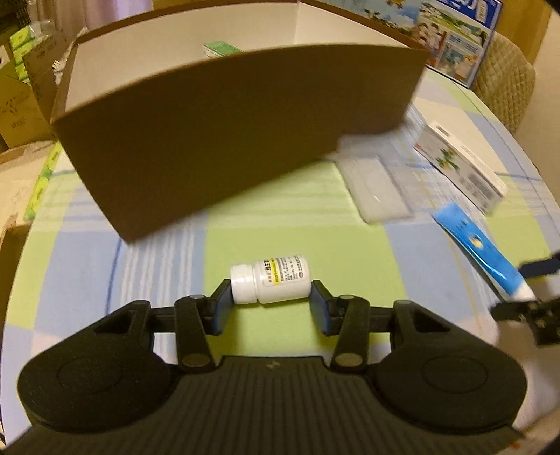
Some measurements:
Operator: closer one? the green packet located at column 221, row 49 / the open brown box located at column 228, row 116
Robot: open brown box
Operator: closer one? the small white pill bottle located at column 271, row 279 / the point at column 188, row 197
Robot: small white pill bottle located at column 271, row 279
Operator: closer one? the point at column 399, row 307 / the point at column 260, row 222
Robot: point at column 399, row 307
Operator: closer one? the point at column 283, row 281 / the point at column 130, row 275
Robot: point at column 283, row 281
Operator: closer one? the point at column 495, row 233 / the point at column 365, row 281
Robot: point at column 365, row 281
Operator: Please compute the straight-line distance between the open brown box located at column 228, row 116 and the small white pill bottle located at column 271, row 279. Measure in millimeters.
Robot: 100
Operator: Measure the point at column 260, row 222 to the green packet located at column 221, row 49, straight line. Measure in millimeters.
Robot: 230
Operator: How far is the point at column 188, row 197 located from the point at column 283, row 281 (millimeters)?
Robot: 93
